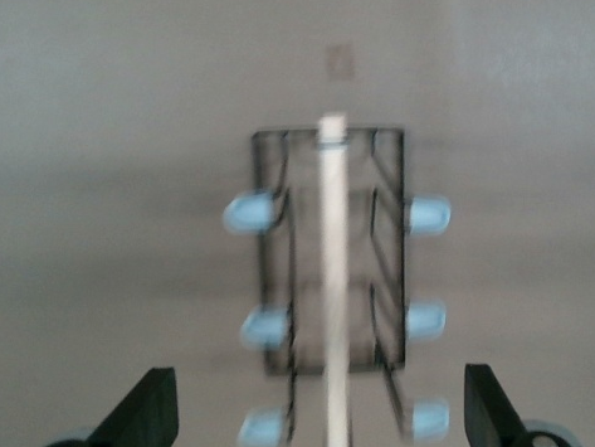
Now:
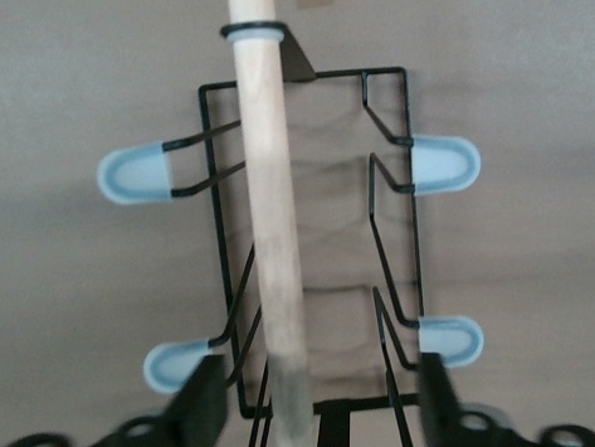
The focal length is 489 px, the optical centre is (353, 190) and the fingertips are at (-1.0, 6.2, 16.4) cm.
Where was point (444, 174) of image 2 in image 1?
[428, 222]
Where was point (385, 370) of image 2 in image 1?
[374, 344]
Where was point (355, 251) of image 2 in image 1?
[358, 257]
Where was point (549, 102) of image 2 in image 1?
[501, 158]
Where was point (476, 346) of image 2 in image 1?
[439, 329]
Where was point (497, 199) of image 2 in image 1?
[461, 224]
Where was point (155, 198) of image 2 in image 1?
[256, 228]
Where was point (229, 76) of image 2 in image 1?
[275, 128]
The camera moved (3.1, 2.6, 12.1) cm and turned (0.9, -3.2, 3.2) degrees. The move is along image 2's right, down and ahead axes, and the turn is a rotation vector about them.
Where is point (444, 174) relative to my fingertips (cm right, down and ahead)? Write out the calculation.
In image 1: (428, 222)
Lens distortion: small
Without the rotation = (428, 222) rotated by (-0.9, 3.2, -3.2) degrees = (458, 225)
Shift in y = 225 - 174 = 51 px
Pixels from centre = 225 - 190 = 35 px
Depth = (focal length * move down - pixels from centre * move ahead) / shift = (489 * 2.6 - 35 * 12.1) / 51 = (1271.4 - 423.5) / 51 = 847.9 / 51 = 16.6 cm
Right of the camera = (x - centre x) * depth / focal length = (444 - 353) * 16.6 / 489 = 3.1 cm
Down from the camera = (y - centre y) * depth / focal length = (174 - 190) * 16.6 / 489 = -0.5 cm
Offset = (right, down, depth) - fingertips = (3.1, -0.5, 16.6) - (-1.0, 6.2, 16.4) = (4.1, -6.7, 0.2) cm
Between the fingers? no
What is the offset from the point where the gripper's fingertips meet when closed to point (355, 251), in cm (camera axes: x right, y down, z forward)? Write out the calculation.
In image 1: (358, 257)
Lens distortion: small
Without the rotation = (358, 257) rotated by (-0.9, 3.2, -3.2) degrees = (389, 264)
Shift in x = 389 - 355 = 34 px
Pixels from centre = 389 - 353 = 36 px
Depth = (focal length * move right - pixels from centre * move ahead) / shift = (489 * 3.1 - 36 * 12.1) / 34 = (1515.9 - 435.6) / 34 = 1080.3 / 34 = 31.8 cm
Right of the camera = (x - centre x) * depth / focal length = (355 - 353) * 31.8 / 489 = 0.1 cm
Down from the camera = (y - centre y) * depth / focal length = (251 - 190) * 31.8 / 489 = 4.0 cm
Offset = (right, down, depth) - fingertips = (0.1, 4.0, 31.8) - (-1.0, 6.2, 16.4) = (1.1, -2.2, 15.4) cm
Between the fingers? no
